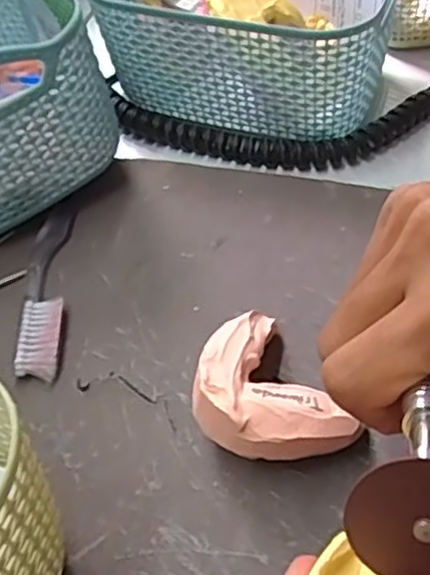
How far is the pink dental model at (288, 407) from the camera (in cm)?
25.7
